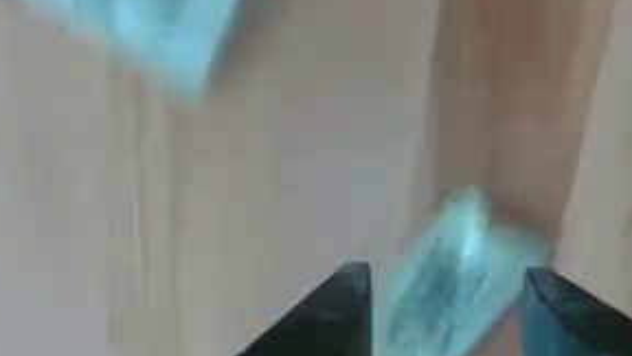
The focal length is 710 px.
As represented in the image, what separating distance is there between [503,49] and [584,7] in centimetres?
2.3

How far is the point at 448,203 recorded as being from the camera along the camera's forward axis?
0.199m

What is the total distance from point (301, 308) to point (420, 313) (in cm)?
12.5

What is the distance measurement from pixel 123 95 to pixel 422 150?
8.4cm

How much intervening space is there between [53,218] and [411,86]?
114 millimetres

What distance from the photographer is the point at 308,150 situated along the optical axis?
20.1 centimetres

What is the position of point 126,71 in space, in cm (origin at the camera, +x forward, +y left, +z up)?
(20.2, 5.1, 2.9)

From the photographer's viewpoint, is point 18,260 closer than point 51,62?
No

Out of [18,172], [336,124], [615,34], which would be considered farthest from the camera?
[18,172]

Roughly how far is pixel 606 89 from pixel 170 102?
0.119m

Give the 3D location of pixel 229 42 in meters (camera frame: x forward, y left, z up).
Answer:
(0.194, 0.023, 0.036)

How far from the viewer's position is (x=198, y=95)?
7.91 inches

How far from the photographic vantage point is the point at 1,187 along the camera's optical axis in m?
0.220

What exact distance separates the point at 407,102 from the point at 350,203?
0.034 metres

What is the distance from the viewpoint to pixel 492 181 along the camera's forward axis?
0.195m

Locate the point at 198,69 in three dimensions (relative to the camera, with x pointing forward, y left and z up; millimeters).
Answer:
(190, 30, 28)

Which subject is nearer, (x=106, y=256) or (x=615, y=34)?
(x=615, y=34)

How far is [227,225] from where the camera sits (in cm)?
21.2

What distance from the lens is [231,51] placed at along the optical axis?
195mm

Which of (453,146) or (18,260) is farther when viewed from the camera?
(18,260)

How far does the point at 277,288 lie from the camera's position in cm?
21.7

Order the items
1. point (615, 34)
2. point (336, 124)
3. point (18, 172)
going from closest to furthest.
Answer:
point (615, 34), point (336, 124), point (18, 172)

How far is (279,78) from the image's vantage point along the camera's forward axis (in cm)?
19.5
